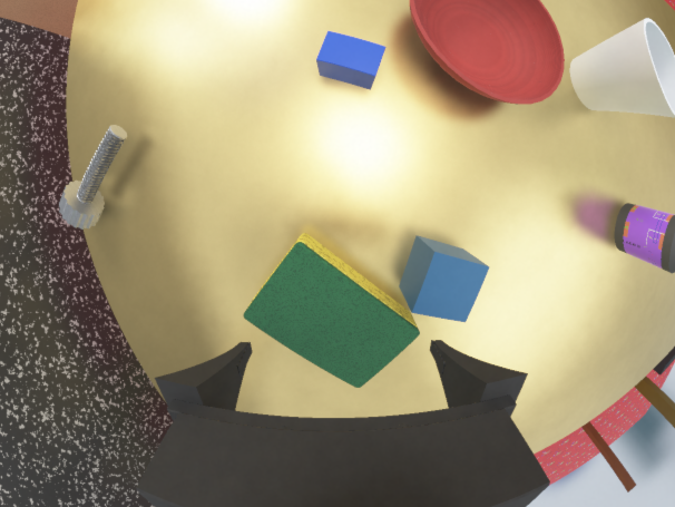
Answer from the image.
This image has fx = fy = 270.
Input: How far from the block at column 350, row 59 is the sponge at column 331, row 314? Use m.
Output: 0.170 m
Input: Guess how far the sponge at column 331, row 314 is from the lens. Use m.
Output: 0.184 m
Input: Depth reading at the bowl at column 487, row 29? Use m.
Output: 0.141 m
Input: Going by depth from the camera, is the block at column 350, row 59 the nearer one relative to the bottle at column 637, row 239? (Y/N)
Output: Y
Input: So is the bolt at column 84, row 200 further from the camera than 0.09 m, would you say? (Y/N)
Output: Y
